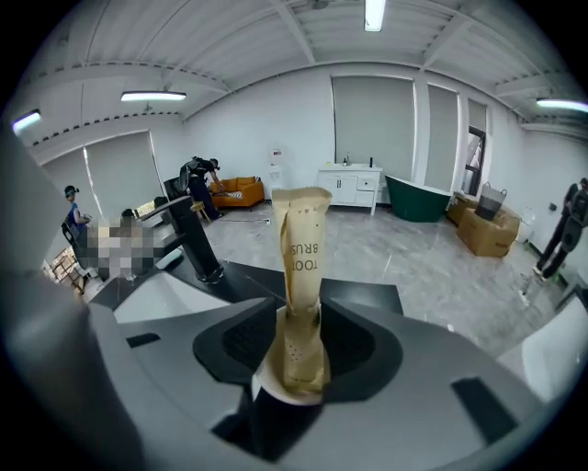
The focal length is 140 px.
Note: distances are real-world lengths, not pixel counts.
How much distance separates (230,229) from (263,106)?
8.482 feet

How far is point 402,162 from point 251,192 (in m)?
3.111

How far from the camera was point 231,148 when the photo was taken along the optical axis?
2.866 meters

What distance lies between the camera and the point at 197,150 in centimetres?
311.6

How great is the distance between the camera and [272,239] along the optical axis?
5.965 feet

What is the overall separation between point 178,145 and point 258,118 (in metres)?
2.699

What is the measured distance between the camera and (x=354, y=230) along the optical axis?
6.029ft

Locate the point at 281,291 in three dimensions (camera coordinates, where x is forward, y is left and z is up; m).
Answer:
(0.247, 0.030, -0.111)

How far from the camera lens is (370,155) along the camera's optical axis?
2242 millimetres

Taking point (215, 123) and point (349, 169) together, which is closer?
point (349, 169)

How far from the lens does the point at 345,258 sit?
1.390m

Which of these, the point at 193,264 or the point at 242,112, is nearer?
the point at 193,264

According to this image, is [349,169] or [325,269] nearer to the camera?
[325,269]

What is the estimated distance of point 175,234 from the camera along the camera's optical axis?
8.46 inches

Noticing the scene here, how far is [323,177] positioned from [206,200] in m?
2.247

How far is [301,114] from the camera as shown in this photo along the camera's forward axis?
7.124 ft

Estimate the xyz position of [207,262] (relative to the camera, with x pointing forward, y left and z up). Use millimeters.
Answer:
(266, 195, -66)
